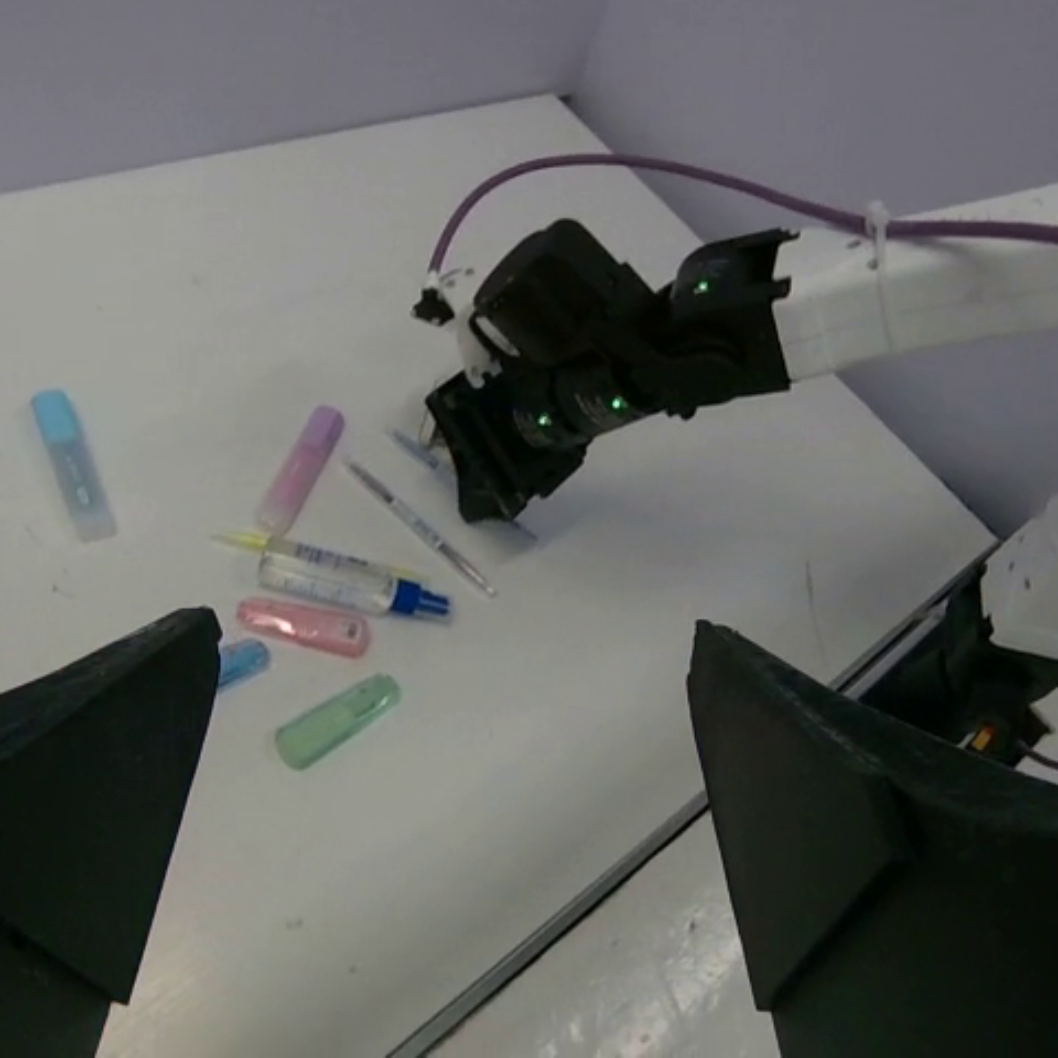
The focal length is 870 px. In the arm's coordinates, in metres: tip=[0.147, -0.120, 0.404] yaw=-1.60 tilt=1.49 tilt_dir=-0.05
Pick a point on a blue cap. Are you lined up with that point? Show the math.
Blue cap: pixel (411, 600)
Going straight down, the gripper lands at: (273, 969)
Error right in the picture ≈ 0.058 m
Error up in the picture ≈ 0.225 m
Picture right, in the arm's axes = (cos(yaw), sin(yaw)) = (cos(-1.60), sin(-1.60)) = (-0.029, -1.000)
Picture up, in the arm's axes = (-sin(yaw), cos(yaw)) = (1.000, -0.029)
Move = error right × picture right + error up × picture up = 0.058 × (-0.029, -1.000) + 0.225 × (1.000, -0.029) = (0.223, -0.065) m
Goal = tip + move = (0.147, -0.120) + (0.223, -0.065) = (0.370, -0.185) m
Length of the move = √(0.223² + (-0.065)²) = 0.232 m
Lined up (within 0.02 m)? 0.232 ≥ 0.02, so no
